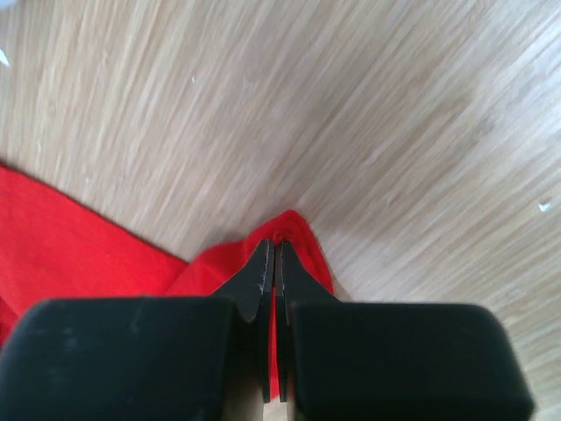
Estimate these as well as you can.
**Question:** Estimate the camera's range to the spot at pixel <10, 250>. Give it in inches. A rough figure will do. Reply in plain English.
**Answer:** From the viewpoint of this photo, the spot at pixel <10, 250> is 10 inches away.

**Question:** Estimate the true distance between the spot at pixel <433, 263> and the spot at pixel <179, 211>. Give it in inches. A rough figure will do. Reply in plain English.
**Answer:** As the crow flies, the spot at pixel <433, 263> to the spot at pixel <179, 211> is 5 inches.

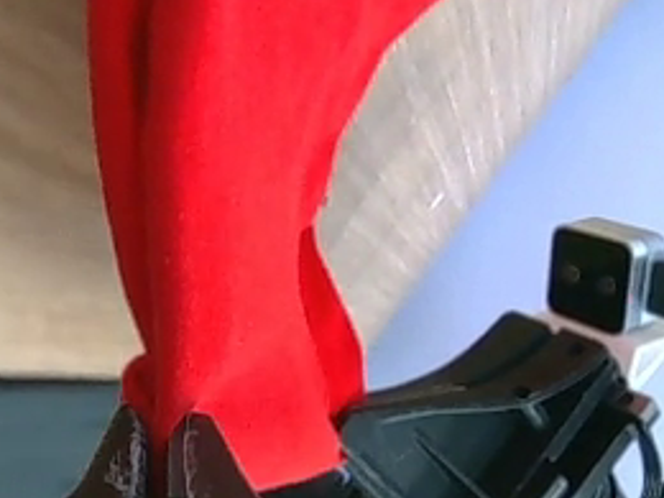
**Question:** Estimate the camera's range to the spot at pixel <389, 356>. Give it in inches. A rough figure will do. Reply in plain English.
**Answer:** From the viewpoint of this photo, the spot at pixel <389, 356> is 35 inches away.

**Question:** Estimate the true distance between the spot at pixel <139, 460> and the spot at pixel <517, 169>. Give it in inches. A rough figure will do. Reply in plain English.
**Answer:** As the crow flies, the spot at pixel <139, 460> to the spot at pixel <517, 169> is 31 inches.

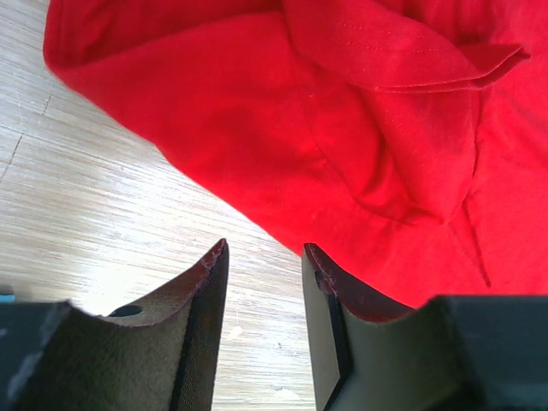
**Question:** Estimate the camera's range to the spot at pixel <127, 130>. Give it in inches. A rough figure will do. Reply in plain English.
**Answer:** From the viewpoint of this photo, the spot at pixel <127, 130> is 7 inches away.

**Question:** Estimate the true distance between the spot at pixel <496, 247> and the spot at pixel <334, 319>. Give it in inches. A rough figure will do. Reply in plain English.
**Answer:** As the crow flies, the spot at pixel <496, 247> to the spot at pixel <334, 319> is 11 inches.

